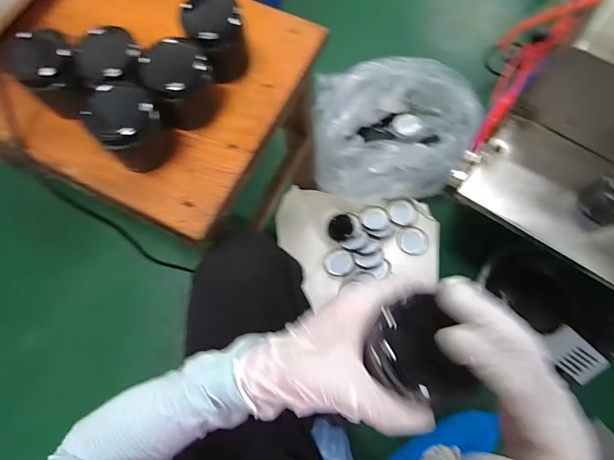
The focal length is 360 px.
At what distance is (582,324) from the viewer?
74.4 cm

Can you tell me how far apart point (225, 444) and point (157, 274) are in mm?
582

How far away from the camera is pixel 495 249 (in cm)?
77.9

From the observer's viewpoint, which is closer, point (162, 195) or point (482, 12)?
point (162, 195)

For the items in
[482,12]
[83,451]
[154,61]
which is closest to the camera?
[83,451]

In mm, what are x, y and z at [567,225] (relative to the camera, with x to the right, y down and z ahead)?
(389, -7, 538)

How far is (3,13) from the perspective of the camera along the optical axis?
16.18 inches

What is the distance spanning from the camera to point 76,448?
0.277 meters

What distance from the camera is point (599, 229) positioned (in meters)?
0.512

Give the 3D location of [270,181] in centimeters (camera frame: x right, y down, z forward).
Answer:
(-5.9, -7.8, 57.8)

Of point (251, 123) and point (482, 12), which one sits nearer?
point (251, 123)

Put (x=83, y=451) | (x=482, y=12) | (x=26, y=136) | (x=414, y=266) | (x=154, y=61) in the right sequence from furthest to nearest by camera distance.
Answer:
(x=482, y=12), (x=414, y=266), (x=26, y=136), (x=154, y=61), (x=83, y=451)

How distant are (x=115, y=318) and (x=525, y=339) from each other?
88.7 centimetres

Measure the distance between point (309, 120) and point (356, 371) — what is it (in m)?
0.468

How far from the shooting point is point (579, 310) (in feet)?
2.433

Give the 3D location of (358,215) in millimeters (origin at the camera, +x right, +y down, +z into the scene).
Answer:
(119, -35, 832)

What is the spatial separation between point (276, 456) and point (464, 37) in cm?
133.6

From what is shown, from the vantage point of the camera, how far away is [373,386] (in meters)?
0.208

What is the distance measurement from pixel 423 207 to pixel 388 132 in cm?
21.5

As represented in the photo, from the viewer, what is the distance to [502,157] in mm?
547

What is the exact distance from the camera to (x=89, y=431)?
0.282 meters

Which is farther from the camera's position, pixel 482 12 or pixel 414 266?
pixel 482 12

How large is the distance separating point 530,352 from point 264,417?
171 millimetres
